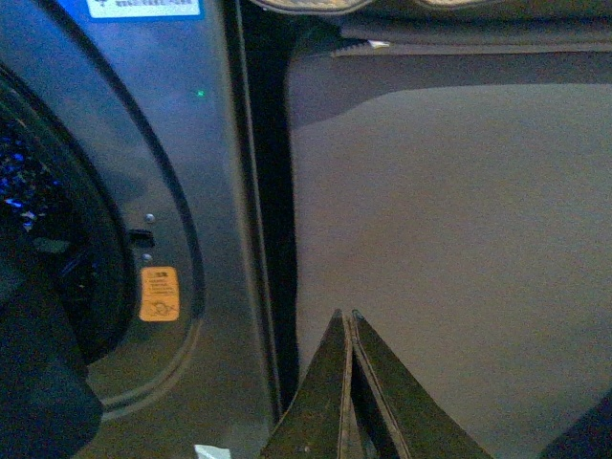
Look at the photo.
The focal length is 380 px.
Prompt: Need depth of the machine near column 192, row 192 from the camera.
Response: 10.6 inches.

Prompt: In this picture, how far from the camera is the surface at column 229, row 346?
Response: 13.9 inches.

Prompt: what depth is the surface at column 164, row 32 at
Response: 8.3 inches.

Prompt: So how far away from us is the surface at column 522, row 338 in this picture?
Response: 12.9 inches.

